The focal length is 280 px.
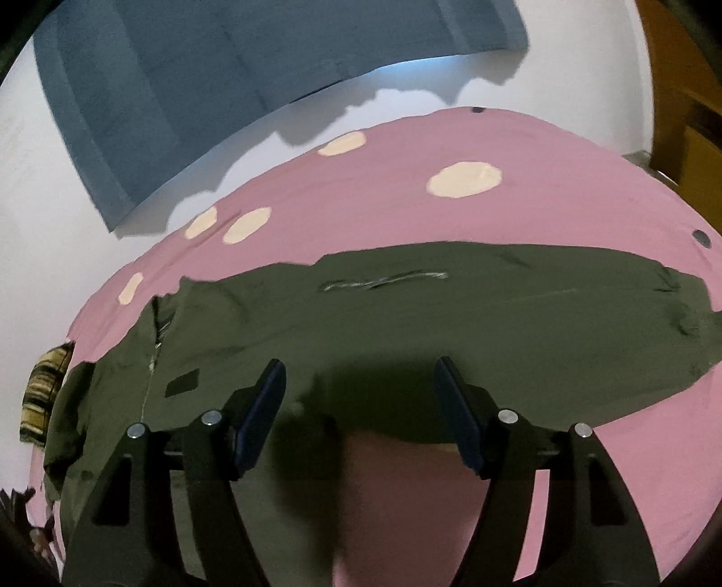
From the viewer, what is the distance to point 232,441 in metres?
0.068

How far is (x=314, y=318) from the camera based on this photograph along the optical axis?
23.1 cm

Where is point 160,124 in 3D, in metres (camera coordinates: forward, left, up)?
(0.488, 0.527, 0.436)

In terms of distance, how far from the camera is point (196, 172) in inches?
27.00

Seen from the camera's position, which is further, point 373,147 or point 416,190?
point 373,147

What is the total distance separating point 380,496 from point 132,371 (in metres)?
0.387

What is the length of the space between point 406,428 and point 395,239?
0.195 meters

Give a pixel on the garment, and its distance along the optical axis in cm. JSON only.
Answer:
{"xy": [451, 307], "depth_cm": 19.1}

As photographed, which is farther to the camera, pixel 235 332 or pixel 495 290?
pixel 235 332

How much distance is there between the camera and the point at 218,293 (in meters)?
0.322

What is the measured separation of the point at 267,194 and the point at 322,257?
293mm

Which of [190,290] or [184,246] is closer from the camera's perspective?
[190,290]

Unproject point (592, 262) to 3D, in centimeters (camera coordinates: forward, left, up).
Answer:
(17.1, -19.2, 2.4)

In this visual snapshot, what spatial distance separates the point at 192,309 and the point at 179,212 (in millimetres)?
623

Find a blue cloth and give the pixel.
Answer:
(203, 68)

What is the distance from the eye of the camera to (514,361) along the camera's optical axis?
151 mm

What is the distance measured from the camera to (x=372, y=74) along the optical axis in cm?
61.7

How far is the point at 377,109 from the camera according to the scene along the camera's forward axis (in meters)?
0.689

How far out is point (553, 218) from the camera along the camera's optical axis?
0.228 m
